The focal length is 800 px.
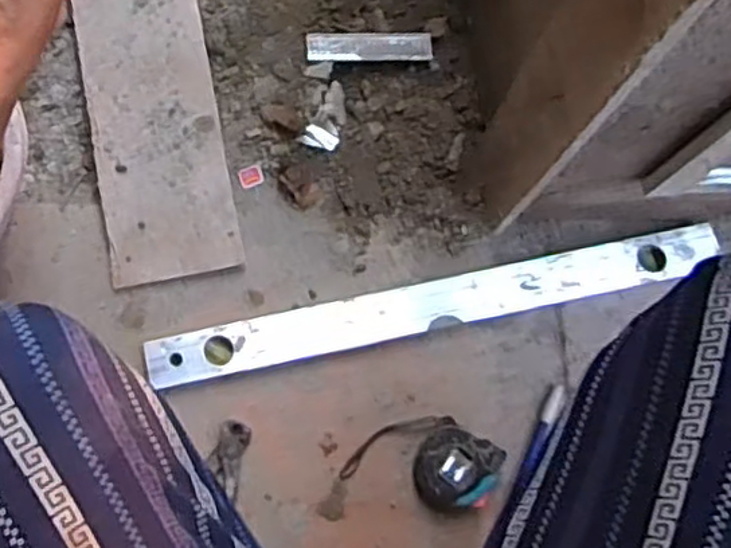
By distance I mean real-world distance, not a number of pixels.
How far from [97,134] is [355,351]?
345 millimetres

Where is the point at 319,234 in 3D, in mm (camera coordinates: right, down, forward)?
(-50, -43, 842)

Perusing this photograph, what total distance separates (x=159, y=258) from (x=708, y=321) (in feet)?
1.68

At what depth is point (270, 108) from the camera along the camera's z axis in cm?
83.3

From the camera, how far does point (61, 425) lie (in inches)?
15.65

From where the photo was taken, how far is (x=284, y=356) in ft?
2.63

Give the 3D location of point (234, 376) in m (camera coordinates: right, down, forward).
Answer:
(-0.130, 0.099, 0.790)

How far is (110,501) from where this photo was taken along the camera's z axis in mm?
409

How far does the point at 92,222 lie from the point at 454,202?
1.260ft

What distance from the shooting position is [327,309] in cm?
81.0

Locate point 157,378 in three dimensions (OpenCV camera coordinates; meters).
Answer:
(-0.204, 0.101, 0.779)

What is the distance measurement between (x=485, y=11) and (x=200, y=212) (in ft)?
1.20

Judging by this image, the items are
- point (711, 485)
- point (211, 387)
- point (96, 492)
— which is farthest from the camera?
point (211, 387)

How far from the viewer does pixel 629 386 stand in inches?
20.06

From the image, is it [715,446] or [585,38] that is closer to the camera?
[715,446]

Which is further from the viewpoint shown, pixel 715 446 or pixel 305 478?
pixel 305 478

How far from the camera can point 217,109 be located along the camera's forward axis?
81.9cm

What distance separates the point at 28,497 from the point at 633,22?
17.18 inches

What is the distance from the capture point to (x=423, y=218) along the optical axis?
857 millimetres

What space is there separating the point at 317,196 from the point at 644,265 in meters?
0.34

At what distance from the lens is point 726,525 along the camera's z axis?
1.500 feet

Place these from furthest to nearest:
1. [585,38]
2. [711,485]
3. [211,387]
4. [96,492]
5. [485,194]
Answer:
1. [485,194]
2. [211,387]
3. [585,38]
4. [711,485]
5. [96,492]
